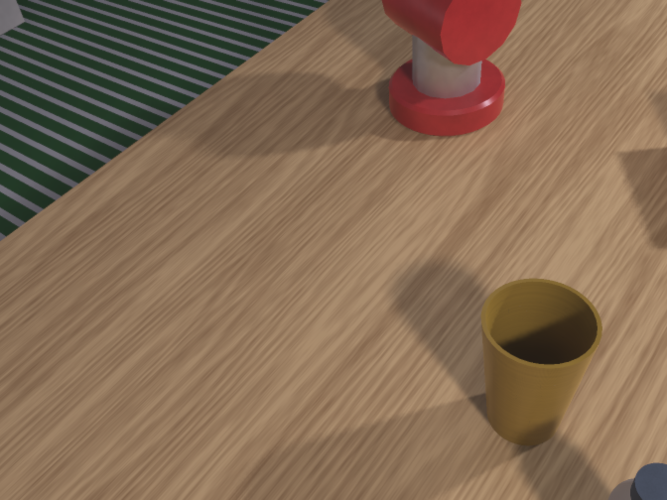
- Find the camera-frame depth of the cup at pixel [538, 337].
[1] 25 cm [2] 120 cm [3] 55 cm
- [3] 55 cm
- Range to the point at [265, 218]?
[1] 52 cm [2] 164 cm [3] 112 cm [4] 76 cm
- [4] 76 cm
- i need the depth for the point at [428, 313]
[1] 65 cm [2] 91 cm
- [1] 65 cm
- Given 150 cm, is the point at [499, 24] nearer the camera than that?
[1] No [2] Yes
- [2] Yes
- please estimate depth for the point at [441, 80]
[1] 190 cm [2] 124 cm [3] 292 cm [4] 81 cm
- [4] 81 cm
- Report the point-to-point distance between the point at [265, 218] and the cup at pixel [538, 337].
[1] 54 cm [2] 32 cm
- [2] 32 cm
